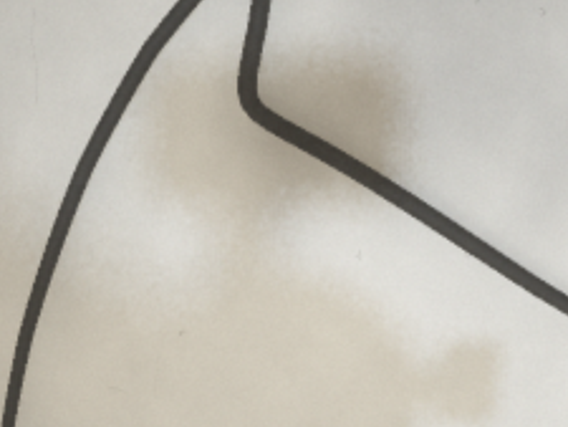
Q1. How far does the camera sit from the spot at 321,64? Answer in a sentence.
A1. Along the camera's viewing axis, the spot at 321,64 is 6.1 inches out.

Q2. Tell me the distance from the viewpoint to the spot at 246,344. Answer in a sentence.
A2. The spot at 246,344 has a depth from the camera of 6.8 inches.

Q3. How far is the spot at 64,286 located from the spot at 339,279? Answer in a sentence.
A3. A straight line from the spot at 64,286 to the spot at 339,279 would be 3.8 inches long.

Q4. Estimate the distance between the camera and the spot at 478,276. Answer in a sentence.
A4. Along the camera's viewing axis, the spot at 478,276 is 6.2 inches out.

Q5. Checking: how far is the spot at 299,11 from my camera right now? Answer in a sentence.
A5. The spot at 299,11 appears at a camera distance of 6.1 inches.

Q6. Estimate the real-world distance between the spot at 460,400 and the spot at 478,276. Answer in a sentence.
A6. The spot at 460,400 and the spot at 478,276 sit about 1.7 inches from each other.

Q7. Please tell me the depth of the spot at 339,279 as seen from the camera. Answer in a sentence.
A7. The spot at 339,279 appears at a camera distance of 6.5 inches.

Q8. what depth is the spot at 460,400 at
Answer in a sentence.
A8. The spot at 460,400 lies at roughly 6.4 inches from the camera.

